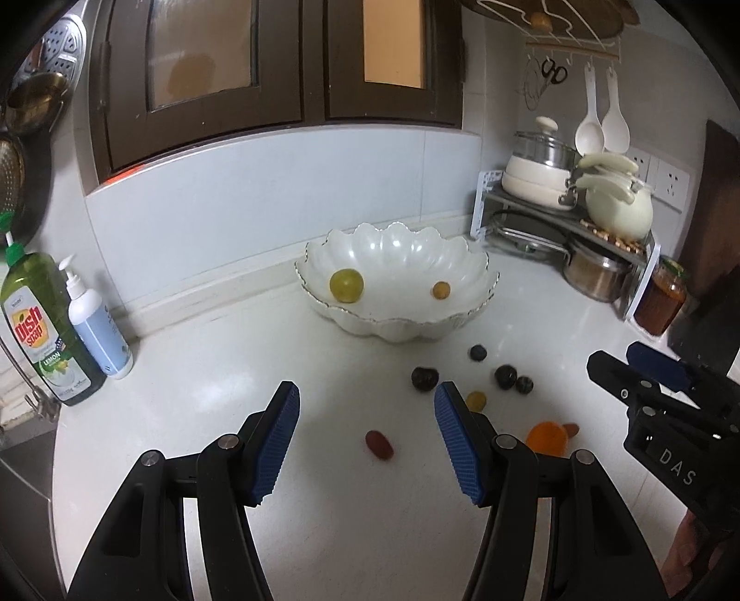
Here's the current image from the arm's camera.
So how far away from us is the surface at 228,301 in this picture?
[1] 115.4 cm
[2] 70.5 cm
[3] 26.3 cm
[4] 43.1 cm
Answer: [4]
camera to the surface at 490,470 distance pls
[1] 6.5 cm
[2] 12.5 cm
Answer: [1]
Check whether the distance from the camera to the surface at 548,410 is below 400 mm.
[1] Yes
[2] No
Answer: [1]
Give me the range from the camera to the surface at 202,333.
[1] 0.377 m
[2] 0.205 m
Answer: [1]
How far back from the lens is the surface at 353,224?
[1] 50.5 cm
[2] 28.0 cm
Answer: [1]
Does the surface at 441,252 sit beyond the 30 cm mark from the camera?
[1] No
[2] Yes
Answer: [2]
